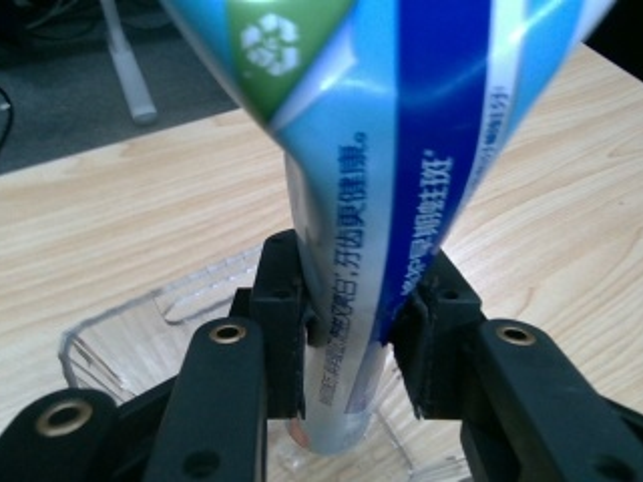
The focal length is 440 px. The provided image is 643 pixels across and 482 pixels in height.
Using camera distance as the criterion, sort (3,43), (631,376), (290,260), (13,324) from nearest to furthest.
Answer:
(290,260) → (13,324) → (631,376) → (3,43)

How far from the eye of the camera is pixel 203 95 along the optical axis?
137.1 centimetres

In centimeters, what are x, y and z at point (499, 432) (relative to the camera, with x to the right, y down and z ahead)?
(2.8, 3.0, 6.9)

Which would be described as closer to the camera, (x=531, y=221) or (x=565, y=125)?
(x=531, y=221)

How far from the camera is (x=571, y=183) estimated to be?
1.122 feet

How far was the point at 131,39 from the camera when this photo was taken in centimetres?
150.6

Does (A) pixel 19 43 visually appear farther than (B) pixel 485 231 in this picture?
Yes

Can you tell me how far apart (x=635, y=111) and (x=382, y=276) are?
452 mm

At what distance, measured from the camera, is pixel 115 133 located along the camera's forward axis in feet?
4.06

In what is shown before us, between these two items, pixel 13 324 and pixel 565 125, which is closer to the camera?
pixel 13 324

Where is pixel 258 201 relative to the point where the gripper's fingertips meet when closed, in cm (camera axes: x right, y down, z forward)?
(-4.9, -3.5, 18.6)

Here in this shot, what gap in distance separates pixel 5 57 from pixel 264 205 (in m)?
1.58

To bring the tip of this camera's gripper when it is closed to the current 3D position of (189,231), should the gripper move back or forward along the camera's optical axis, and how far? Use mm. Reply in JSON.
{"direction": "forward", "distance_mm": 166}

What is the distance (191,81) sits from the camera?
1.41 metres

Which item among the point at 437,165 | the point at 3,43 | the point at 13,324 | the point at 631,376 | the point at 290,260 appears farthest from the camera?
the point at 3,43

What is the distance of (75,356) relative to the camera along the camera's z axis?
0.12m

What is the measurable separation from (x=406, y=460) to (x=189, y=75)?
1.46 meters

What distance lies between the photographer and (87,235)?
0.883 ft

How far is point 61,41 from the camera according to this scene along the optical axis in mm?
1461

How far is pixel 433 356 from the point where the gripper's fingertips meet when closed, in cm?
4.0

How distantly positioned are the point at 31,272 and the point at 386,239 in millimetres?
262

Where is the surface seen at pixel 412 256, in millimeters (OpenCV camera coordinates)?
(14, 2, 67)

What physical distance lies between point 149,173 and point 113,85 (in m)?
1.26

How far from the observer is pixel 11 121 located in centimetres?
122.1

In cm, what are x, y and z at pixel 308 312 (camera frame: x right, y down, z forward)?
(-0.3, 1.4, 8.5)

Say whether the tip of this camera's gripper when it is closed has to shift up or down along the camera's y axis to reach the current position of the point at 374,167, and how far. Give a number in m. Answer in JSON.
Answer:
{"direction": "up", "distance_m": 0.017}

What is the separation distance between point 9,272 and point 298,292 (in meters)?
0.25
